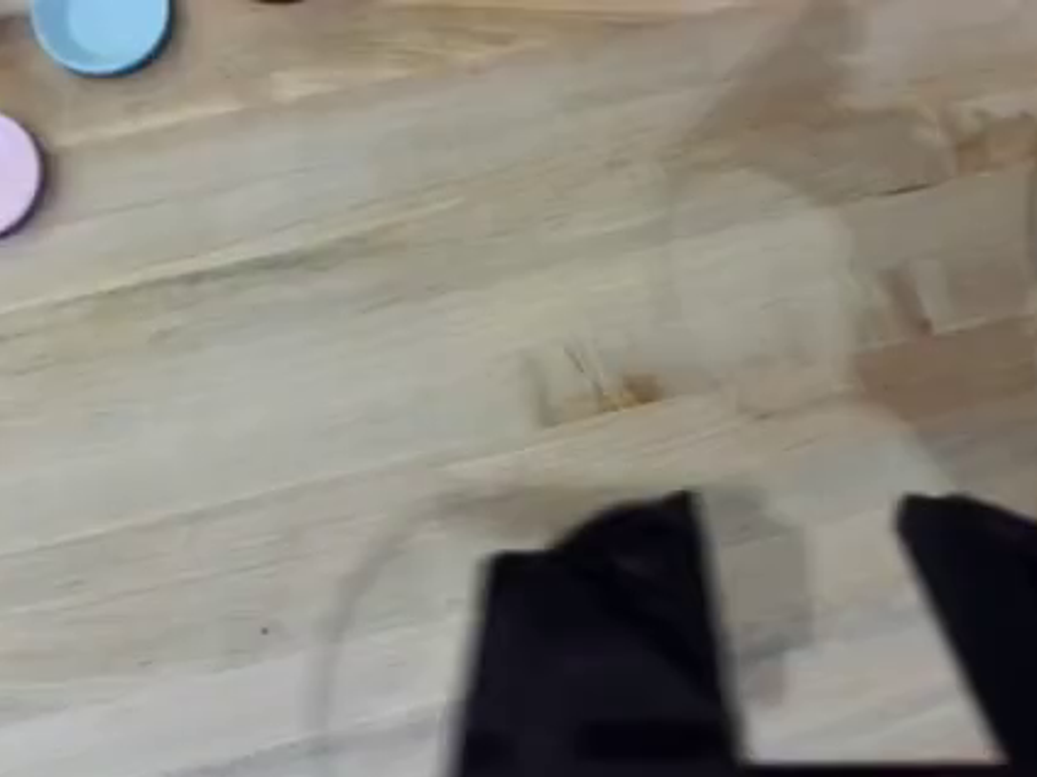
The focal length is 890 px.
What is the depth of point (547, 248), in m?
0.530
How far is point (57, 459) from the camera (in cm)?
50.9
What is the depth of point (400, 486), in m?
0.512
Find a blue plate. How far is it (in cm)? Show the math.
Location: (99, 35)
Edges: (37, 37), (165, 37)
Size in the image = 165 - 37 = 128 px
Physical size ~ 7.5 cm
Depth = focal length * physical size / size in the image = 890 * 7.5 / 128 = 52.1 cm
